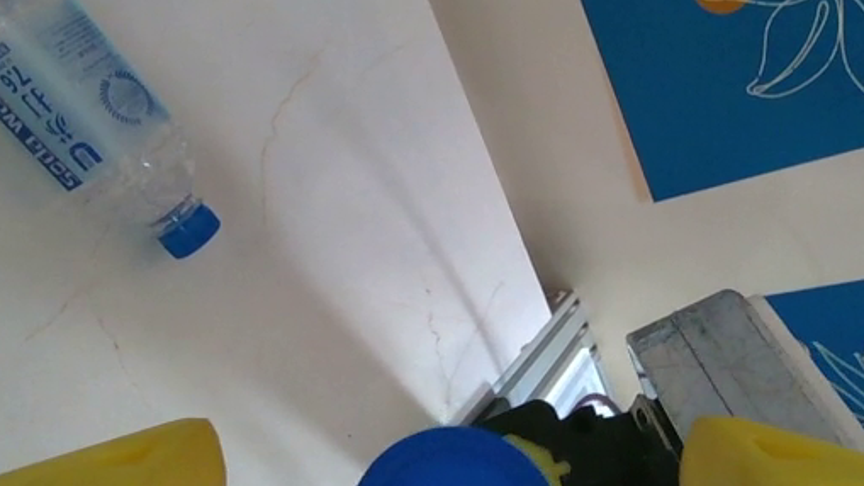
> For this image, determine the depth of the blue cap at (192, 230). Don't use digits.
three hundred sixty-six millimetres
> my fingertips and the Pocari Sweat bottle at (16, 38), less than 480 millimetres apart? (yes/no)
yes
> From the wrist camera, does the blue cap at (192, 230) show up left or right of the gripper?
left
